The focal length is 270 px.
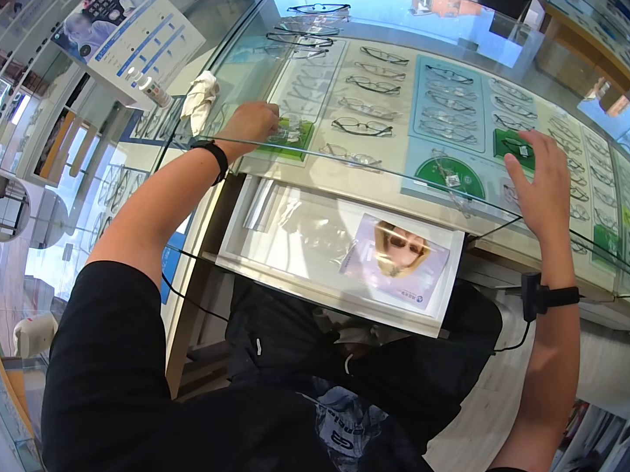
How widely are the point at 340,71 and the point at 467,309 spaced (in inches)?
28.29

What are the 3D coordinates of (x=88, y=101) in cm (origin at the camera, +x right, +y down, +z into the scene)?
(-171.2, -105.7, 130.4)

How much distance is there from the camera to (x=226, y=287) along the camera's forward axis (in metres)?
0.756

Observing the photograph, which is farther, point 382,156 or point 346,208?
point 346,208

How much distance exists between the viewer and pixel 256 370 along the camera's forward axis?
0.504 metres

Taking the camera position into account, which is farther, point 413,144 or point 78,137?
point 78,137

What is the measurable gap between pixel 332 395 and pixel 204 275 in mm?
413

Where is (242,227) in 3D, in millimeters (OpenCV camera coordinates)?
(-172, -21, 622)

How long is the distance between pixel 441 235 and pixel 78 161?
2.833m

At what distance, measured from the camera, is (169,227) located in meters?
0.296

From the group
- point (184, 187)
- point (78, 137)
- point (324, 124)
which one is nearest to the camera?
point (184, 187)

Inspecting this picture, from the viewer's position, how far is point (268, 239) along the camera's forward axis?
0.621 metres

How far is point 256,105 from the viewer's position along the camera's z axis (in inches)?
18.21

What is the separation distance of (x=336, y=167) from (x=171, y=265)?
0.452m

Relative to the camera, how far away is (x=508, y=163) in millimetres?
282

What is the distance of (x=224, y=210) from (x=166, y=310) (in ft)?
0.949

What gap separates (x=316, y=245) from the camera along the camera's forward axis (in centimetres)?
59.9

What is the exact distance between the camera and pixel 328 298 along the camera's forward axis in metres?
0.535

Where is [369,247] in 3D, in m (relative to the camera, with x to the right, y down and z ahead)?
(0.118, 0.024, 0.576)

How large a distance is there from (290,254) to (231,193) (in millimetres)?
201

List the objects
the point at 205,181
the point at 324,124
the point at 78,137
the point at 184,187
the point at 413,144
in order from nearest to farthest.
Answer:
the point at 184,187, the point at 205,181, the point at 413,144, the point at 324,124, the point at 78,137

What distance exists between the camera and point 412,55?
23.05 inches
